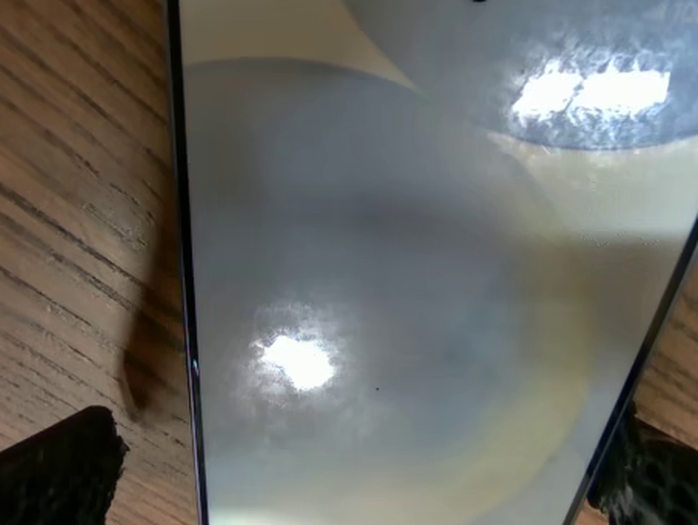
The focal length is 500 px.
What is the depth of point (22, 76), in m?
0.073
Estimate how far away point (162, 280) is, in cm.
8.7
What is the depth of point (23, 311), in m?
0.091
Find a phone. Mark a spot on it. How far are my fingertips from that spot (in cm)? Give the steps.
Where the fingertips would meet: at (359, 436), depth ≈ 9.5 cm
Phone: at (460, 143), depth ≈ 7.3 cm
Forward = object depth - fingertip depth = 7.3 - 9.5 = -2.2 cm
Right of the fingertips ≈ 1.5 cm
Down from the fingertips ≈ -5.1 cm
Distance = √(forward² + right² + down²) = √((-2.2)² + 1.5² + (-5.1)²) = 5.8 cm
